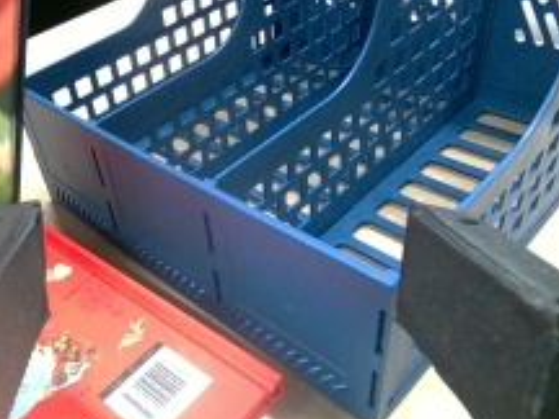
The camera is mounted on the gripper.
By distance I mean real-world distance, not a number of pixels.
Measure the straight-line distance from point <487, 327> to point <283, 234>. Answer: Around 12.5cm.
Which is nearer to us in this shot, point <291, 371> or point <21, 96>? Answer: Point <21, 96>.
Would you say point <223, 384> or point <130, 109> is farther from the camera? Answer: Point <130, 109>.
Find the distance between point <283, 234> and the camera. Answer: Around 20.7cm.
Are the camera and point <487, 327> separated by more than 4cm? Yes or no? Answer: Yes.
